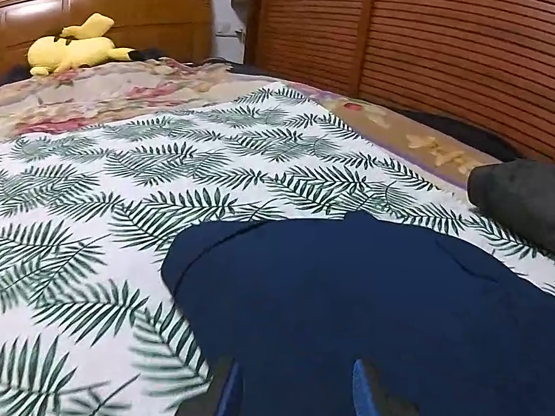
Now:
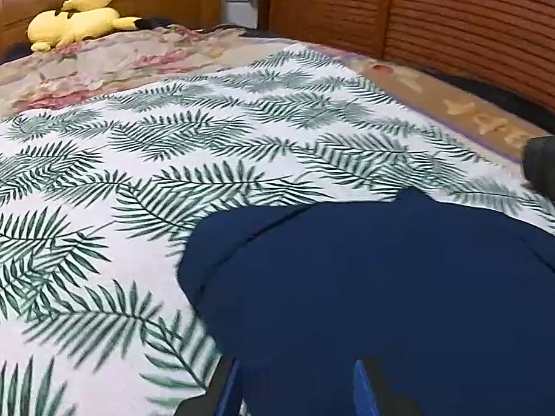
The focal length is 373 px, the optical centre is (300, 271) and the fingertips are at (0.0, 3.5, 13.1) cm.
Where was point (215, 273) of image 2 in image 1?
[189, 269]
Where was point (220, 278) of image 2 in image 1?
[195, 274]
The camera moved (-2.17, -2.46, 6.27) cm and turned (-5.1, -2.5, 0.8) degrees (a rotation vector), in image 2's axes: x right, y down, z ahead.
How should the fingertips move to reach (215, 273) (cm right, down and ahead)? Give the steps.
In image 1: (189, 269)
Lens distortion: small
With the camera's turn undone = (189, 269) rotated by (5.1, 2.5, -0.8) degrees = (206, 237)
Shift in y = 237 − 273 = -36 px
Pixels from centre = 237 − 271 = -34 px
Depth = (focal length × move down − pixels from centre × move ahead) ÷ shift = (373 × (-2.46) − (-34) × 6.27) ÷ (-36) = (-917.58 − (-213.18)) ÷ (-36) = -704.4 ÷ (-36) = 19.6 cm
Right of the camera = (x − centre x) × depth ÷ focal length = (215 − 300) × 19.6 ÷ 373 = -4.5 cm
Down from the camera = (y − centre y) × depth ÷ focal length = (273 − 271) × 19.6 ÷ 373 = 0.1 cm
From the fingertips = (right, down, depth) − fingertips = (-4.5, 0.1, 19.6) − (0.0, 3.5, 13.1) = (-4.5, -3.4, 6.5) cm
Between the fingers? no
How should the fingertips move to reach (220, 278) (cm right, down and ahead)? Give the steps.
In image 1: (195, 274)
Lens distortion: small
With the camera's turn undone = (195, 274) rotated by (5.1, 2.5, -0.8) degrees = (212, 242)
Shift in y = 242 − 278 = -36 px
Pixels from centre = 242 − 271 = -29 px
Depth = (focal length × move down − pixels from centre × move ahead) ÷ shift = (373 × (-2.46) − (-29) × 6.27) ÷ (-36) = (-917.58 − (-181.83)) ÷ (-36) = -735.75 ÷ (-36) = 20.4 cm
Right of the camera = (x − centre x) × depth ÷ focal length = (220 − 300) × 20.4 ÷ 373 = -4.4 cm
Down from the camera = (y − centre y) × depth ÷ focal length = (278 − 271) × 20.4 ÷ 373 = 0.4 cm
From the fingertips = (right, down, depth) − fingertips = (-4.4, 0.4, 20.4) − (0.0, 3.5, 13.1) = (-4.4, -3.1, 7.3) cm
Between the fingers? no
